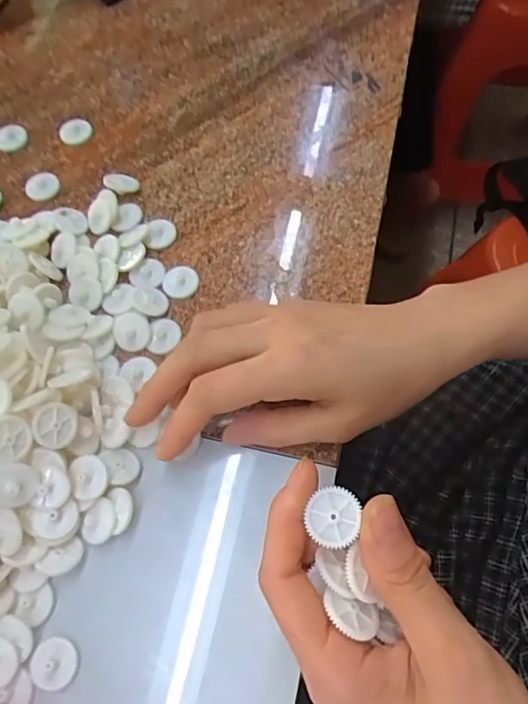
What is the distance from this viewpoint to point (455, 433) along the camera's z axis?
1.174 ft

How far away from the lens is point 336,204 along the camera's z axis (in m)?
0.329

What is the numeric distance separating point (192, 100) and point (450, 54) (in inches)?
26.05

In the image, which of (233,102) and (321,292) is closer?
(321,292)

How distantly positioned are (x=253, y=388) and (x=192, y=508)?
80 millimetres

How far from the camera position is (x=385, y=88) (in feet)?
1.202

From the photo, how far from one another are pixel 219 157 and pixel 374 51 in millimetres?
151

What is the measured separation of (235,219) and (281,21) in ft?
0.636

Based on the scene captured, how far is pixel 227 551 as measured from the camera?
253 millimetres

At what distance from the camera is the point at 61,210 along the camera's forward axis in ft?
1.071

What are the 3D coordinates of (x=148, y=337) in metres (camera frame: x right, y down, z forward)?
(-0.067, -0.008, 0.291)

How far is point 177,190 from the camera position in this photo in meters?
0.339

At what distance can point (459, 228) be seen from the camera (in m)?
1.217

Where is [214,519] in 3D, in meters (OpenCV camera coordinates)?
(-0.025, 0.086, 0.257)

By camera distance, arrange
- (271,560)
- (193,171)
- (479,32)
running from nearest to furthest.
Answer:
(271,560)
(193,171)
(479,32)

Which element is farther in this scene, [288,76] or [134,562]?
[288,76]

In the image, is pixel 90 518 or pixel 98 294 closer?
pixel 90 518

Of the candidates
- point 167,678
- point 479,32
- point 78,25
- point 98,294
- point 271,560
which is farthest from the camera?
point 479,32

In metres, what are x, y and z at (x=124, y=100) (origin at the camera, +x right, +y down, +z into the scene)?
(-0.104, -0.188, 0.376)

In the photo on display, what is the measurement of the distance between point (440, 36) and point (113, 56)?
64.8cm

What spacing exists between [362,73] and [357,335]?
24.8cm

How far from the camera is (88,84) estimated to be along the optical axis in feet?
1.258

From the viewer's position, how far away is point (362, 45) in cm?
38.5
